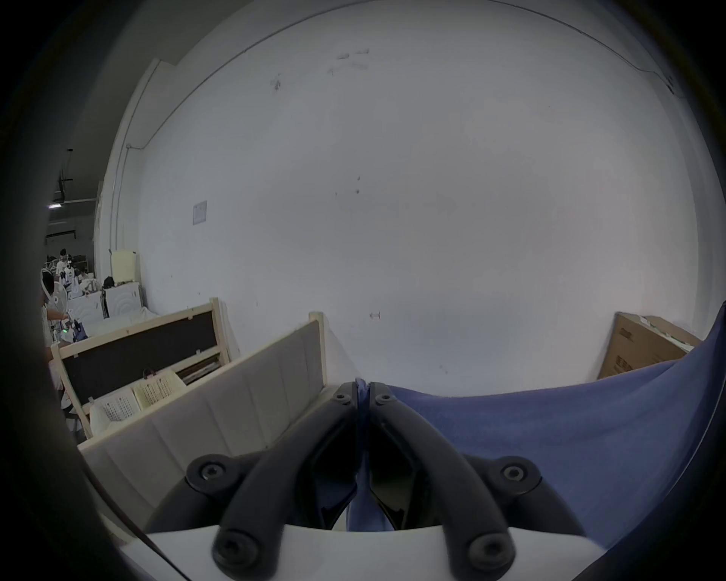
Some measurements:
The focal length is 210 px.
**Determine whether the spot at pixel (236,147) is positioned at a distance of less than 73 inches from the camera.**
Yes

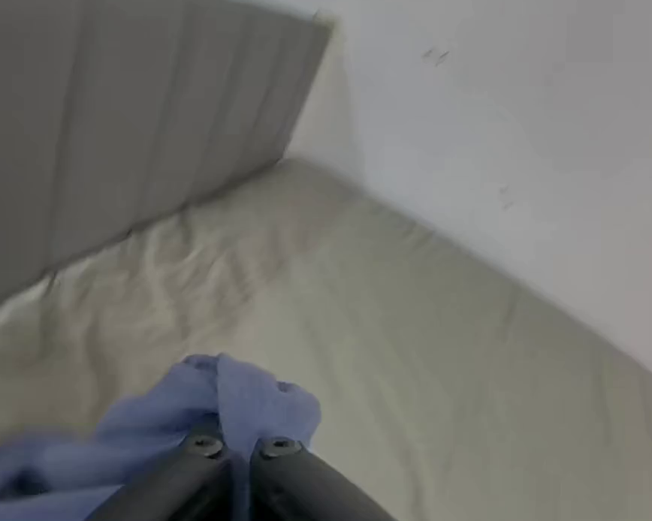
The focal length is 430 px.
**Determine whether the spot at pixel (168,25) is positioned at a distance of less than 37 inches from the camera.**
Yes

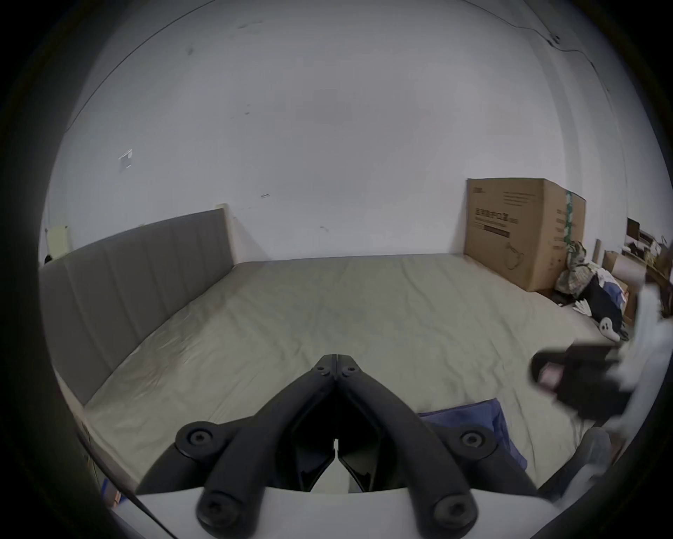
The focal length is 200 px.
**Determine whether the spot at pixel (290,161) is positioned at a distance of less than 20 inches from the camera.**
No

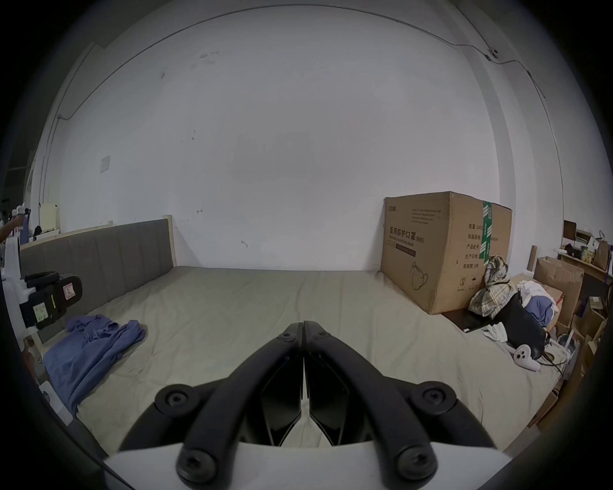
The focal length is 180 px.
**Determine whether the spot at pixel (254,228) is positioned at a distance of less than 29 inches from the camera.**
No

